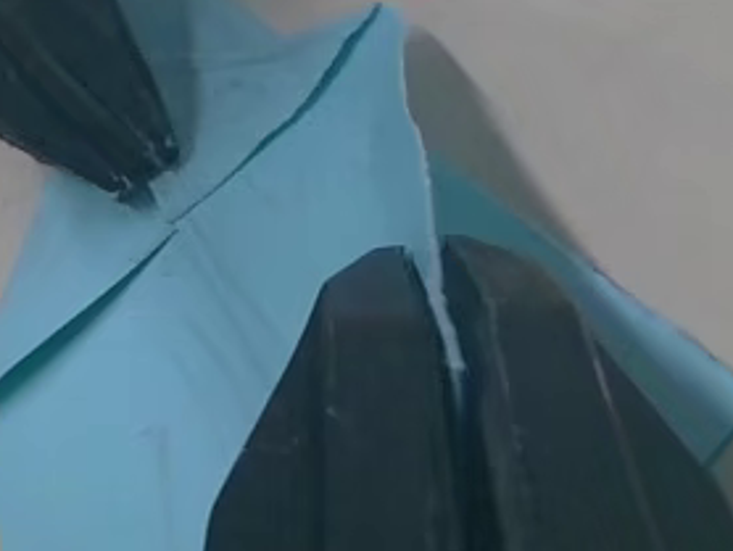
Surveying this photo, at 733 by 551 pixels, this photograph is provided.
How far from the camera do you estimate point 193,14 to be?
6.15 inches

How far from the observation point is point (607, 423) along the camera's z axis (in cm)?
7.0

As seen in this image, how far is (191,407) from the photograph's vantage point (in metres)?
0.124

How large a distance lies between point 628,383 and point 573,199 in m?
0.045

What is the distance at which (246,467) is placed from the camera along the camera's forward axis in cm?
7.0

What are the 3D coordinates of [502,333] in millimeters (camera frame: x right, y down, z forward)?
(10, 4, 76)

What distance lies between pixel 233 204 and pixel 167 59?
3.3 centimetres

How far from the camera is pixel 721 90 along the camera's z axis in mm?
113

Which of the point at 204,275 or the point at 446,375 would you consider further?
the point at 204,275

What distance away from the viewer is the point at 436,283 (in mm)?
96

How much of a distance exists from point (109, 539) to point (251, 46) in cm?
6.9

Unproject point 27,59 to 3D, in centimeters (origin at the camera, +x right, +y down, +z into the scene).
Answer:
(-4.5, -2.9, 13.4)

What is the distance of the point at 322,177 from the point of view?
13.0 cm

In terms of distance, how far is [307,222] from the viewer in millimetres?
128

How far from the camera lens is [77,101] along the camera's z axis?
0.133 meters

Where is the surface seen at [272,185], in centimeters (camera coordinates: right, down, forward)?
(-1.2, -1.2, 13.3)

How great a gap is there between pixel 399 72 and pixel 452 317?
2.23 inches

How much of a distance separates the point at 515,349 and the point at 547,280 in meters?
0.011

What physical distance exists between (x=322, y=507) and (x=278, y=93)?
0.275 feet
